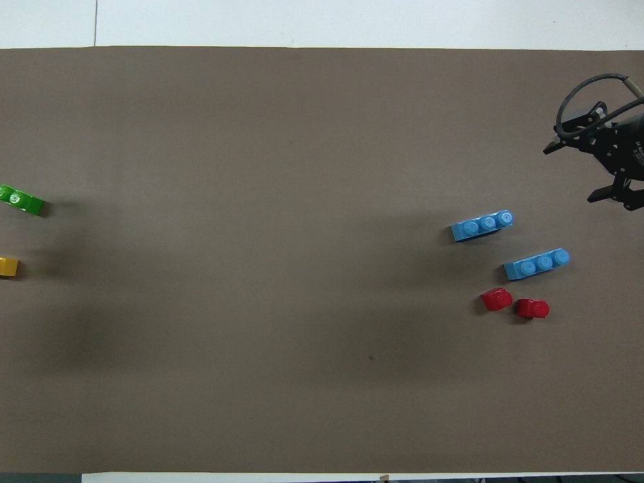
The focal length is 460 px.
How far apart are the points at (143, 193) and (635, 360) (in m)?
0.959
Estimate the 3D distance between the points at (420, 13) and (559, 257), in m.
0.534
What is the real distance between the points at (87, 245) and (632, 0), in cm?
116.6
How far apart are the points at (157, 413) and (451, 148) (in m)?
0.732
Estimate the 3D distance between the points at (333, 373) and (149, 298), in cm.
36.2
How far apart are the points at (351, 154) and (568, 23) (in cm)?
51.2
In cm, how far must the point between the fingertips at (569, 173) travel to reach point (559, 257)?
21.2
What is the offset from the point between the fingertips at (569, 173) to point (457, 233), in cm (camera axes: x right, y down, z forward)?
-8.6, 8.0, 19.0
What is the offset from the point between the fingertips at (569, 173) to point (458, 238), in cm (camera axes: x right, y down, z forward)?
-8.1, 9.0, 20.1
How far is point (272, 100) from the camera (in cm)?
88.9
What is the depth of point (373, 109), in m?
0.885
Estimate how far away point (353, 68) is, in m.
0.896
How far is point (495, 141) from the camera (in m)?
0.879
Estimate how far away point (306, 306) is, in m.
0.846
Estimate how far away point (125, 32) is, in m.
0.905
